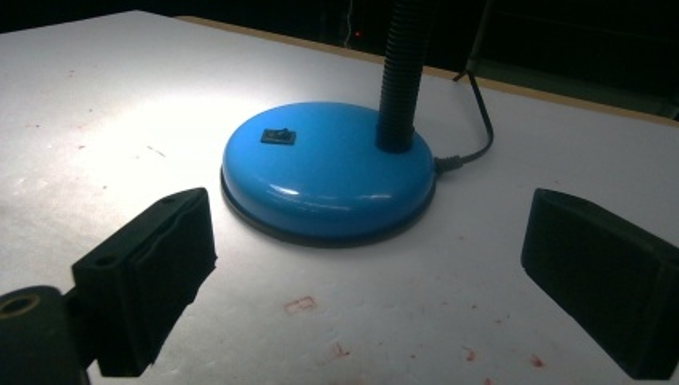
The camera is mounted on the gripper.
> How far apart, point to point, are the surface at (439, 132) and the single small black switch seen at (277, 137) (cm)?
Around 15.3 cm, point to point.
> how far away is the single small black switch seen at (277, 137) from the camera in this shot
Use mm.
The camera is 226 mm from the single small black switch seen at (277, 137).
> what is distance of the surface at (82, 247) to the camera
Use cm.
About 17.7 cm from the camera.
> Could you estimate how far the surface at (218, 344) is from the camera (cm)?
Maybe 14.2 cm.
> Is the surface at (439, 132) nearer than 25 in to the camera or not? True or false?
True.
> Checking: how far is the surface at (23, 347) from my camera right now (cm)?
4.6 cm or so.
